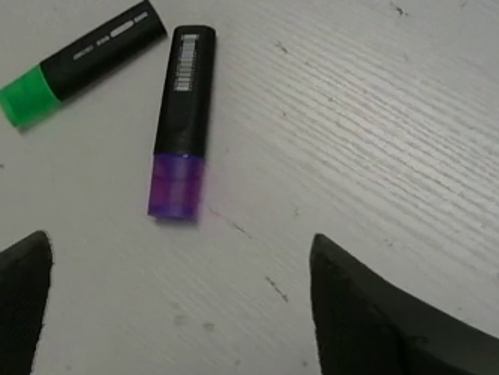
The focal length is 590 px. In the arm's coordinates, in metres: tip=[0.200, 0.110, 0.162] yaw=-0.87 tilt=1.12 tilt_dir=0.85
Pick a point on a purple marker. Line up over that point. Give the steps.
Purple marker: at (185, 108)
Going straight down, the gripper lands at: (276, 276)
Gap right in the picture ≈ -0.044 m
Gap up in the picture ≈ 0.086 m
Picture right, in the arm's axes = (cos(yaw), sin(yaw)) = (cos(-0.87), sin(-0.87)) = (0.645, -0.764)
Picture up, in the arm's axes = (-sin(yaw), cos(yaw)) = (0.764, 0.645)
Move = gap right · picture right + gap up · picture up = -0.044 · (0.645, -0.764) + 0.086 · (0.764, 0.645) = (0.037, 0.089) m
New position = tip + move = (0.200, 0.110) + (0.037, 0.089) = (0.237, 0.199) m
Distance to move = √(0.037² + 0.089²) = 0.096 m
Lined up before moving (within 0.02 m)? 0.096 ≥ 0.02, so no
